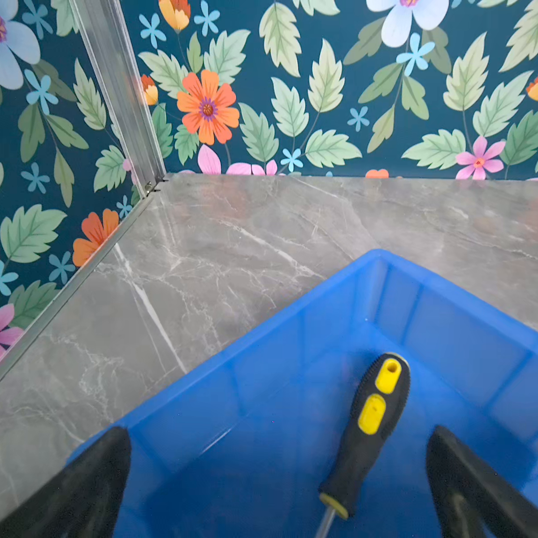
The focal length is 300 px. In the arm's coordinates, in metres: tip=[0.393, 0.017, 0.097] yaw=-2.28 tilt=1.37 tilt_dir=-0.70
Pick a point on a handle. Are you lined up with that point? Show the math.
Handle: at (384, 385)
Going straight down, the gripper lands at: (289, 527)
Error right in the image ≈ 0.056 m
Error up in the image ≈ 0.050 m
Image right, in the arm's axes = (cos(yaw), sin(yaw)) = (cos(-2.28), sin(-2.28)) = (-0.651, -0.759)
Image up, in the arm's axes = (-sin(yaw), cos(yaw)) = (0.759, -0.651)
Move = error right · image right + error up · image up = 0.056 · (-0.651, -0.759) + 0.050 · (0.759, -0.651) = (0.001, -0.075) m
New position = tip + move = (0.393, 0.017) + (0.001, -0.075) = (0.394, -0.058) m
Length of the move = √(0.001² + (-0.075)²) = 0.075 m
Lined up (within 0.02 m)? 0.075 ≥ 0.02, so no
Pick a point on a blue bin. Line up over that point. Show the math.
Blue bin: at (235, 436)
Going straight down, the gripper lands at: (289, 527)
Error right in the image ≈ -0.030 m
Error up in the image ≈ 0.041 m
Image right, in the arm's axes = (cos(yaw), sin(yaw)) = (cos(-2.28), sin(-2.28)) = (-0.651, -0.759)
Image up, in the arm's axes = (-sin(yaw), cos(yaw)) = (0.759, -0.651)
Move = error right · image right + error up · image up = -0.030 · (-0.651, -0.759) + 0.041 · (0.759, -0.651) = (0.051, -0.004) m
New position = tip + move = (0.393, 0.017) + (0.051, -0.004) = (0.444, 0.013) m
Length of the move = √(0.051² + (-0.004)²) = 0.051 m
Already lined up (within 0.02 m)? 0.051 ≥ 0.02, so no
